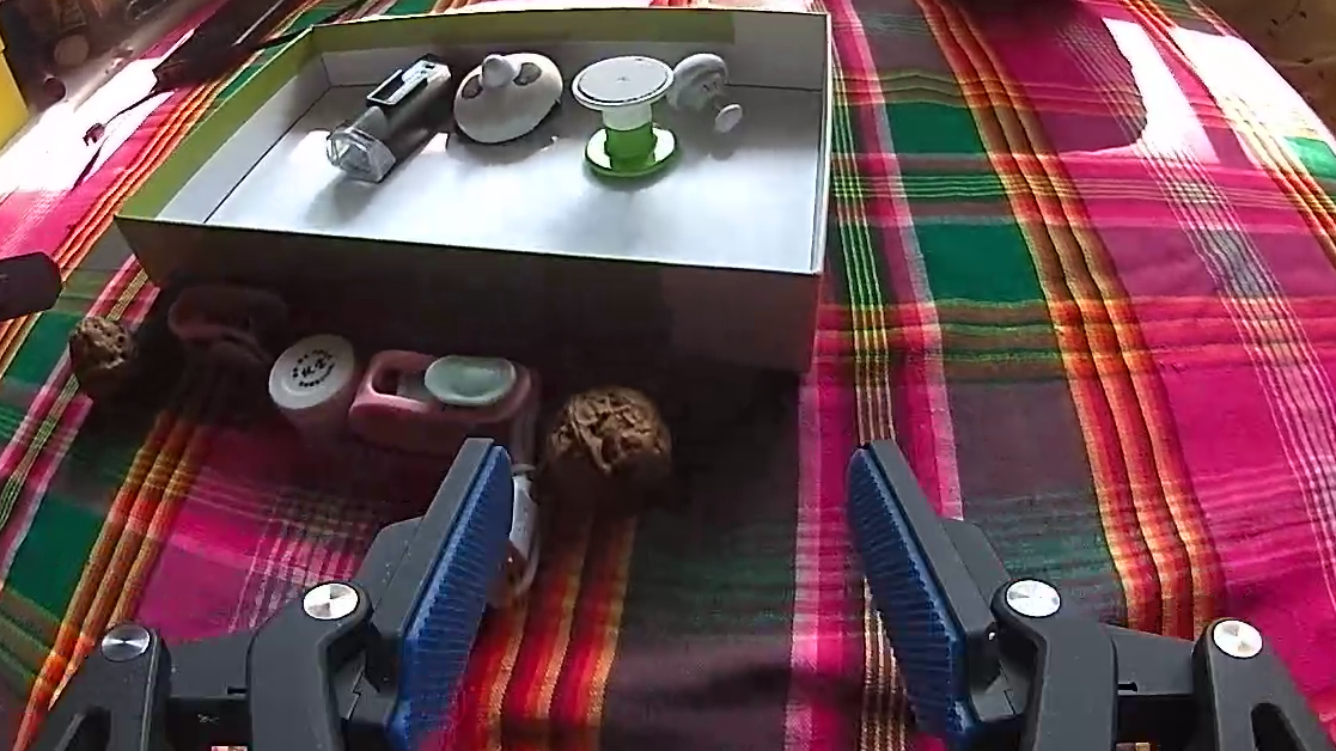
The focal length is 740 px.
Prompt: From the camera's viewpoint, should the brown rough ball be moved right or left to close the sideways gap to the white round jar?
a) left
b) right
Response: b

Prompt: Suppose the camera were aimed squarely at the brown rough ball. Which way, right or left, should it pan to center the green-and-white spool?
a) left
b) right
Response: b

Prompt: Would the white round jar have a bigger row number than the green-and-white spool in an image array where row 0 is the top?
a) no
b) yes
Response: b

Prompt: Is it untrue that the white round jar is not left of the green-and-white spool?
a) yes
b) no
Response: a

